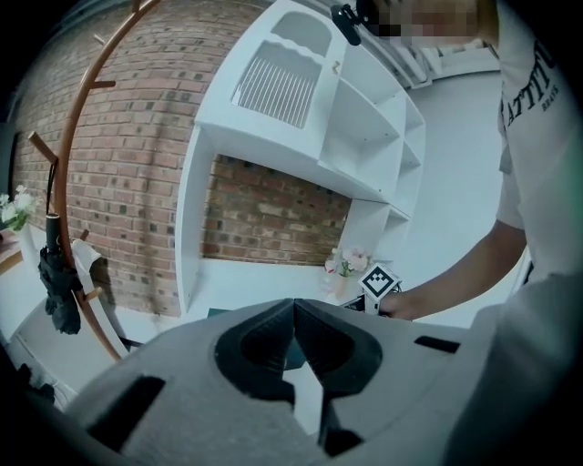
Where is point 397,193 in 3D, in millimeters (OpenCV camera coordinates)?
(627, -236, 686)

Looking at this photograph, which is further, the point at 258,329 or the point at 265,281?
the point at 265,281

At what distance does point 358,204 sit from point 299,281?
1.668 feet

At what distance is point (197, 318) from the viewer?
0.326 m

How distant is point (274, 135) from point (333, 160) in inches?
17.29

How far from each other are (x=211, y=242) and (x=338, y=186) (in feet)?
1.994

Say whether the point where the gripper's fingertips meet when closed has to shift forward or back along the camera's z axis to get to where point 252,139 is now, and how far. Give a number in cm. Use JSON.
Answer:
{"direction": "forward", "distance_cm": 16.1}

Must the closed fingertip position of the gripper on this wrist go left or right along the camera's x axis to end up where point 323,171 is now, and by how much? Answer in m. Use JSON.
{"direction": "right", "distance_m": 0.088}

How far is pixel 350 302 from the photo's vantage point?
0.956ft

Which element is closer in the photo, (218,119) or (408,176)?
(218,119)

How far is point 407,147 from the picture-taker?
0.488 m

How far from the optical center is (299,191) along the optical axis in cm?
66.7

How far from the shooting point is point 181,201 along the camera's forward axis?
0.246 meters

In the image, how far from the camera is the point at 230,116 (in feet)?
0.716

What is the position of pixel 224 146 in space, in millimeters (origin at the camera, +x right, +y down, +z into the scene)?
(-200, -256, 341)

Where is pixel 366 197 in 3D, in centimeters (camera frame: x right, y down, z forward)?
(33.0, -15.9, 55.8)

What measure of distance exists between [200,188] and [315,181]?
1.452 feet

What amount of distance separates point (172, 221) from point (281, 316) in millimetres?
652

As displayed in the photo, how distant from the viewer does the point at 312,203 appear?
28.23 inches

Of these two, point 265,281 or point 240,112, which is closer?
point 240,112

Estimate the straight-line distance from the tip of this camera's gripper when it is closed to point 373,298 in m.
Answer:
0.231

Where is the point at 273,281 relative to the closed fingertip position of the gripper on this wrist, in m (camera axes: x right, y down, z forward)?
(-0.096, 0.178, 0.512)

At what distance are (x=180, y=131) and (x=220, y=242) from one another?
0.516 meters

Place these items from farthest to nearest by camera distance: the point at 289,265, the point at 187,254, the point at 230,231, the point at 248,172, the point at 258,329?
the point at 289,265 → the point at 230,231 → the point at 248,172 → the point at 187,254 → the point at 258,329

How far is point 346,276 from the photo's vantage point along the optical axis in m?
0.595

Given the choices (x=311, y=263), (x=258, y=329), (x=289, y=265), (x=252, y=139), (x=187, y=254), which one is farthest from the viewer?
(x=311, y=263)

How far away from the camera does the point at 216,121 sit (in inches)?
8.31
